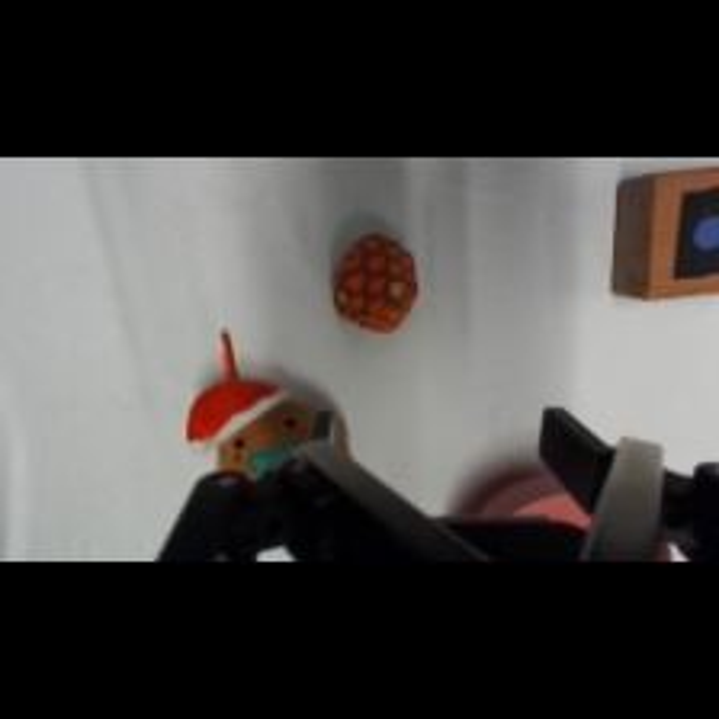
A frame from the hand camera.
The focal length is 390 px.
- Before the grasp: does the red ball fit within a 8.7 cm grip aperture?
= yes
- the depth at the small orange box? Measure in cm.
= 27.7
- I'd like the distance from the camera to the red ball. Measure in cm.
= 25.9
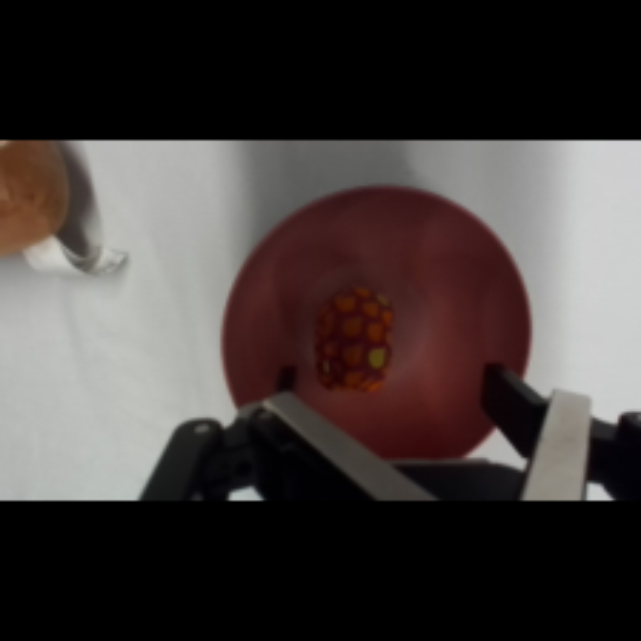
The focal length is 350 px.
- the depth at the red ball? Measure in cm.
= 19.4
- I'd like the distance from the camera to the pink bowl. Measure in cm.
= 22.3
